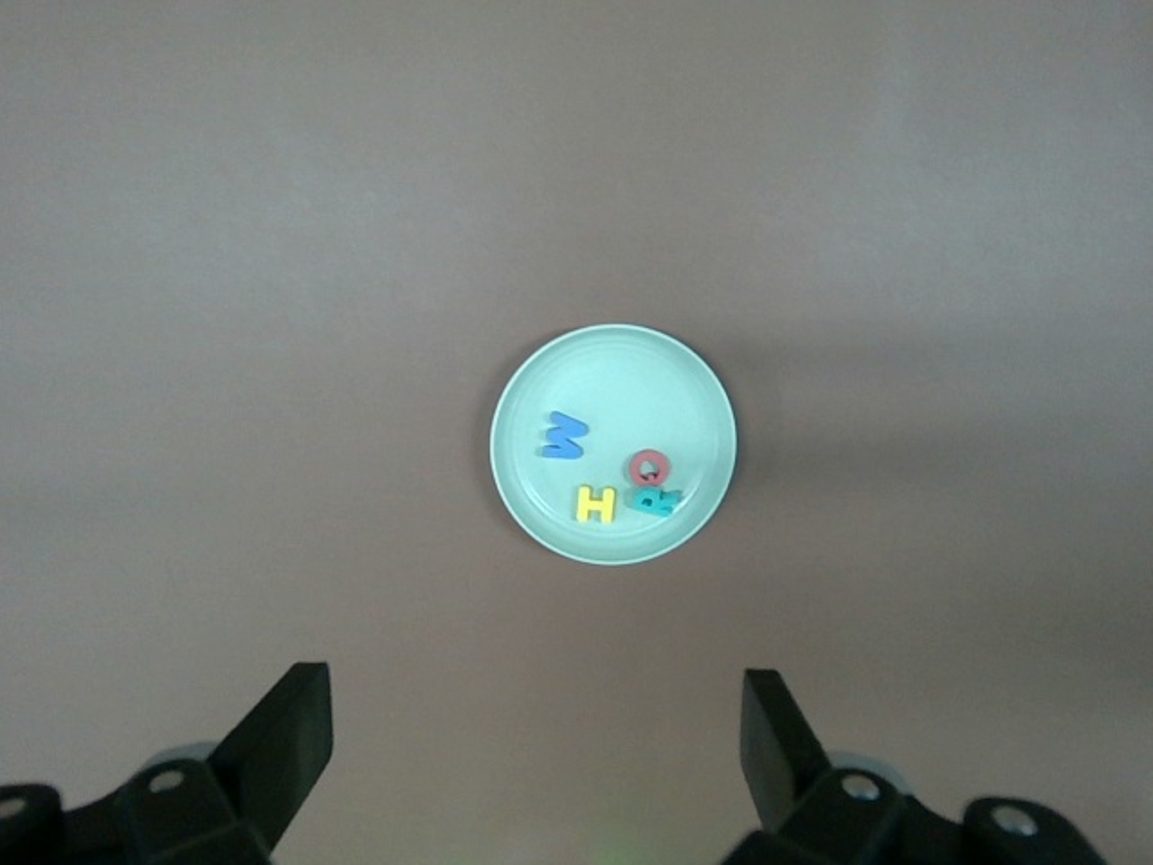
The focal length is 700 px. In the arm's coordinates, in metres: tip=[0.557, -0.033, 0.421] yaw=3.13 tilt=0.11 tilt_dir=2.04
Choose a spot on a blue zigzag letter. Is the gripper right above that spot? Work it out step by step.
Blue zigzag letter: pixel (562, 449)
Where the gripper would land: (544, 423)
Offset right in the picture: about 0.014 m
Offset up in the picture: about -0.023 m
Picture right, in the arm's axes = (cos(yaw), sin(yaw)) = (cos(3.13), sin(3.13)) = (-1.000, 0.012)
Picture up, in the arm's axes = (-sin(yaw), cos(yaw)) = (-0.012, -1.000)
Move = offset right * picture right + offset up * picture up = 0.014 * (-1.000, 0.012) + (-0.023) * (-0.012, -1.000) = (-0.014, 0.023) m
Goal = tip + move = (0.557, -0.033) + (-0.014, 0.023) = (0.543, -0.010) m
Distance to move = sqrt((-0.014)^2 + 0.023^2) = 0.027 m
Lined up (within 0.02 m)? 0.027 >= 0.02, so no
